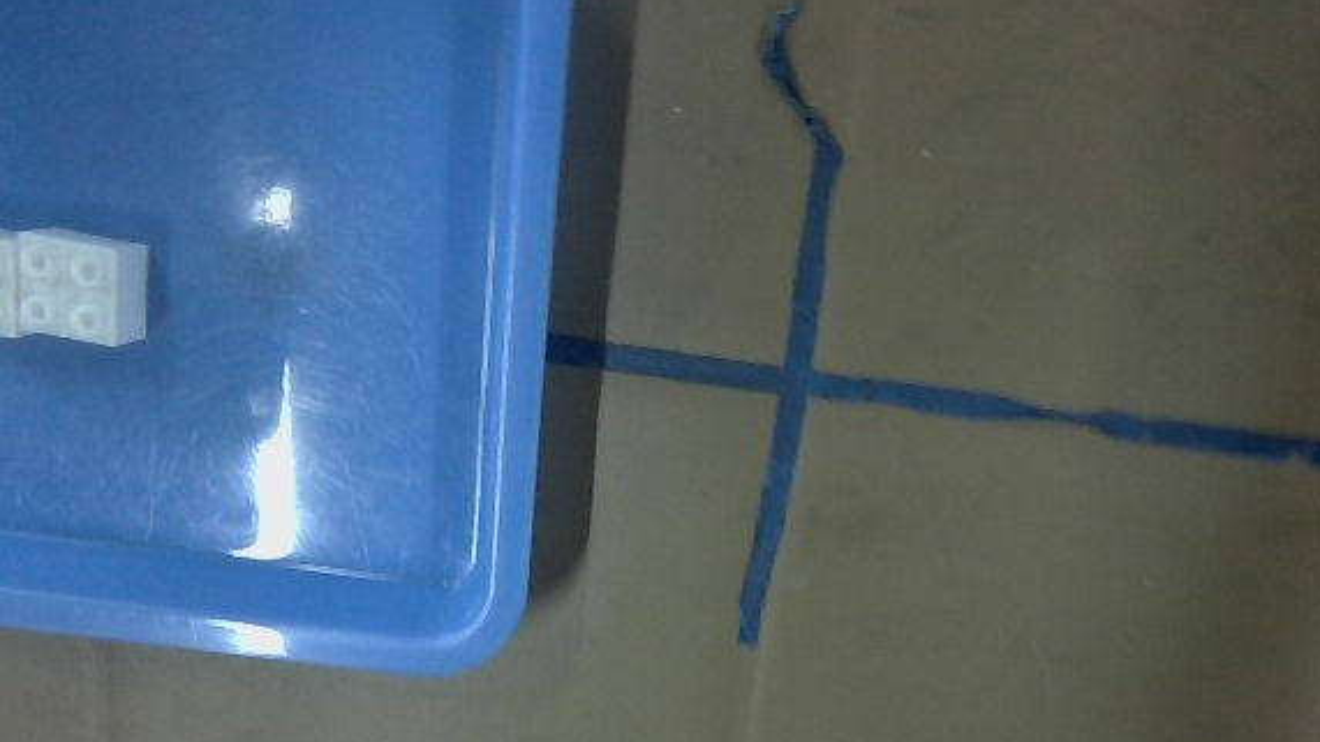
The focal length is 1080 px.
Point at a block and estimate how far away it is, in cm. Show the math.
Pixel: (84, 285)
Edges: (79, 340), (83, 233)
Size in pixels = sqrt((83 - 79)**2 + (340 - 233)**2) = 107 px
True size ~ 3.4 cm
Distance from the camera = focal length * true size / size in pixels = 1080 * 3.4 / 107 = 34.3 cm
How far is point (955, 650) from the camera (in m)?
0.401
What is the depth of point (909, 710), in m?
0.409
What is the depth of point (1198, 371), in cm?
36.6
